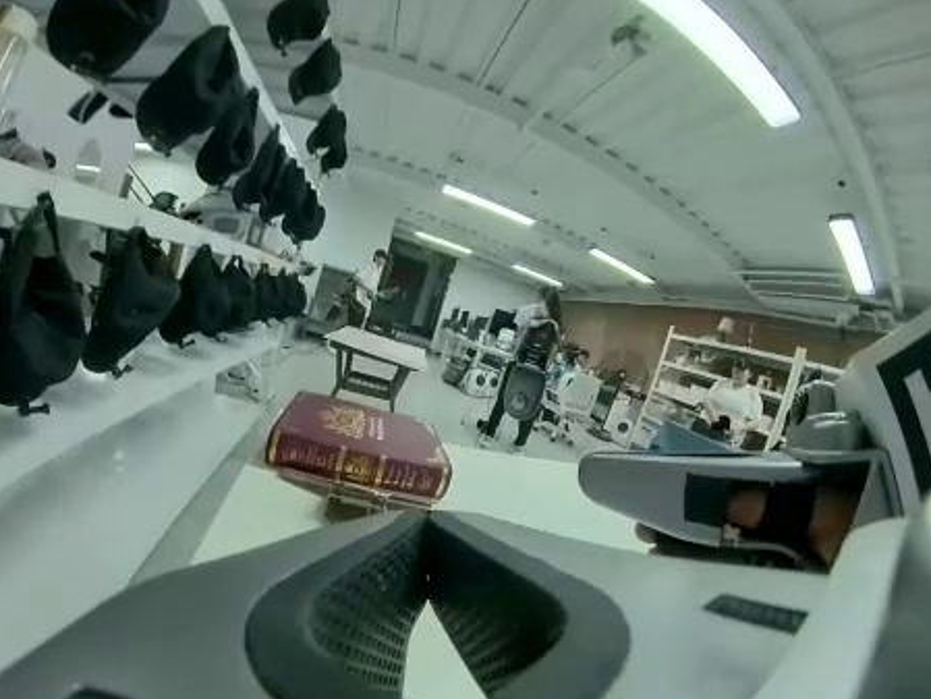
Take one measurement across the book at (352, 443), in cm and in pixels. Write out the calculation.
Actual size ≈ 21.7 cm
Edges: (275, 425), (450, 468)
Apparent size = √((450 − 275)² + (468 − 425)²) = 180 px
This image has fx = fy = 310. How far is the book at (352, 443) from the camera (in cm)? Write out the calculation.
Depth = focal length × actual size / apparent size = 310 × 21.7 / 180 = 37.4 cm
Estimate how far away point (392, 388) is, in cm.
229.8
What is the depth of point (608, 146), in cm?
221.5
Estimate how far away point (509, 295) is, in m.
5.003
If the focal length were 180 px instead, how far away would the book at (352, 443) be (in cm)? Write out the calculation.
Depth = focal length × actual size / apparent size = 180 × 21.7 / 180 = 21.7 cm
